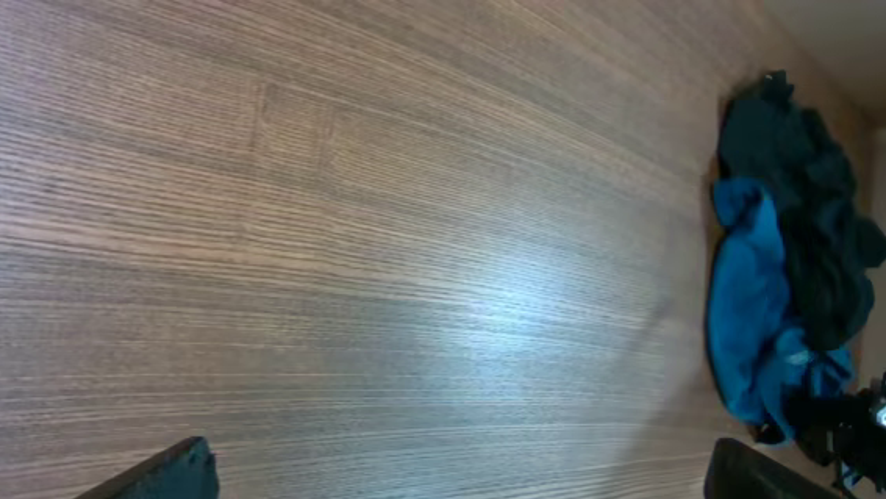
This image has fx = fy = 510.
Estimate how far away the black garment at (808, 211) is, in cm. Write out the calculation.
Actual size ≈ 28.4 cm
Edge pixels: (748, 89), (864, 322)
Size in the image = √((864 - 748)² + (322 - 89)²) = 260 px
Depth = focal length · actual size / size in the image = 510 · 28.4 / 260 = 55.7 cm
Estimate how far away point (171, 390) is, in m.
0.23
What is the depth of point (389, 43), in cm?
29.8
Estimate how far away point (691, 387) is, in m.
0.51
